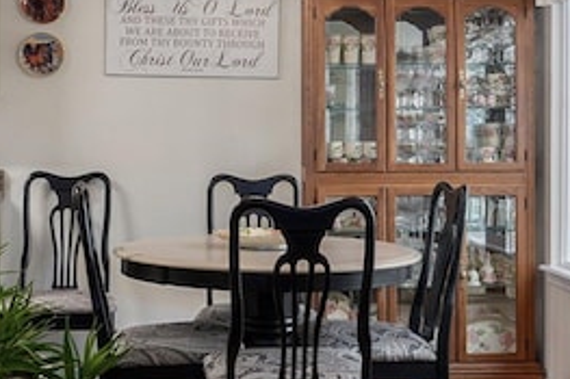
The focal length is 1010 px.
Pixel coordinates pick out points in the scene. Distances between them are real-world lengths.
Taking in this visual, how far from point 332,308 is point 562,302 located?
1032 millimetres

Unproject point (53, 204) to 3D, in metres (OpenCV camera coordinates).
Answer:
(-1.13, 0.07, 4.91)

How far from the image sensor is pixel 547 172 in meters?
4.79

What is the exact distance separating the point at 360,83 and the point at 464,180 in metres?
0.66

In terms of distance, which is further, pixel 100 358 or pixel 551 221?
pixel 551 221

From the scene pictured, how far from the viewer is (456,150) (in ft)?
15.4

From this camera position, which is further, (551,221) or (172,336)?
(551,221)

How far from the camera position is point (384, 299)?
184 inches

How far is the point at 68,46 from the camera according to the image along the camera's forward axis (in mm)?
4890

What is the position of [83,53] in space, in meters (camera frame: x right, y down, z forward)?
(-0.99, -0.67, 4.90)

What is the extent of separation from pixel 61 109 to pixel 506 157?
2.14 metres

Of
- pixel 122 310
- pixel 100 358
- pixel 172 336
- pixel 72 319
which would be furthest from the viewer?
pixel 122 310

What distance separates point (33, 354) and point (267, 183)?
9.35 ft

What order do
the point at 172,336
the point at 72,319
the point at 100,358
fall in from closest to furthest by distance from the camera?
1. the point at 100,358
2. the point at 172,336
3. the point at 72,319

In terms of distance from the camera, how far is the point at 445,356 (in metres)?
3.47

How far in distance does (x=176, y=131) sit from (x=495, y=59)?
157 cm

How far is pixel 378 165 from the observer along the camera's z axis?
4675 mm

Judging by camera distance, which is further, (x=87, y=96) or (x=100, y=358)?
(x=87, y=96)

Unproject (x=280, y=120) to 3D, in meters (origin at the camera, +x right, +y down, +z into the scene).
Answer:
(-0.02, -0.35, 5.01)

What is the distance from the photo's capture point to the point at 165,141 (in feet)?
16.2

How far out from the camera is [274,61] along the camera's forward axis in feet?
16.4

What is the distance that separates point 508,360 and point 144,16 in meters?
2.39

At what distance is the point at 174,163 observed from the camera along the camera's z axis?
4959 mm
